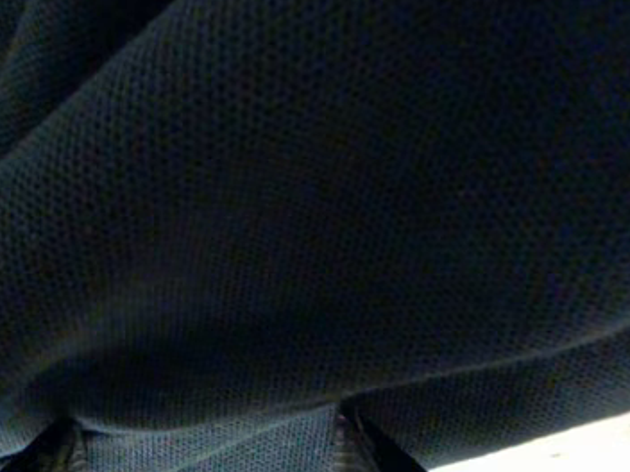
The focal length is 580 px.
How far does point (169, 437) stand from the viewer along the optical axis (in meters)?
0.096

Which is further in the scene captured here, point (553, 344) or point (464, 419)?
point (464, 419)

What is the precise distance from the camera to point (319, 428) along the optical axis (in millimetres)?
103

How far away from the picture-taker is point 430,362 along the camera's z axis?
0.254 ft

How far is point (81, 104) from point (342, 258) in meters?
0.036

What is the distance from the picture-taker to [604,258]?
2.71 inches

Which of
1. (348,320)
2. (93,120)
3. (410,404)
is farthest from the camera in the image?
(410,404)

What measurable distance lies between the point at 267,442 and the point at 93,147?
68 millimetres

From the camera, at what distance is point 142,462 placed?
100mm

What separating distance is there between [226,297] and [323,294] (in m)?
0.013

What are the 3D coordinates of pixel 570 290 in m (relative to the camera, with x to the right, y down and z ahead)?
(0.028, 0.006, 0.070)

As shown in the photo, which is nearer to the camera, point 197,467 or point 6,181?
point 6,181

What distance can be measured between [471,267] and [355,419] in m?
0.036

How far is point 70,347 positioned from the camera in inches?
2.92

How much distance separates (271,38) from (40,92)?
33 millimetres

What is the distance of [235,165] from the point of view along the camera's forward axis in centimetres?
6.1

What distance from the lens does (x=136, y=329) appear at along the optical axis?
0.255ft

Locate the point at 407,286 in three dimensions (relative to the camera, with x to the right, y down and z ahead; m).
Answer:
(0.011, 0.006, 0.075)

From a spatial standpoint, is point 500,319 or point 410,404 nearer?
point 500,319

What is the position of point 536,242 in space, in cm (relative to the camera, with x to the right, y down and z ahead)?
(2.4, 0.1, 6.9)

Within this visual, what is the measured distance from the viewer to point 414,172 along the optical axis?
68mm

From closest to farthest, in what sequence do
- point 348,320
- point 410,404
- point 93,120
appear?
point 93,120 < point 348,320 < point 410,404
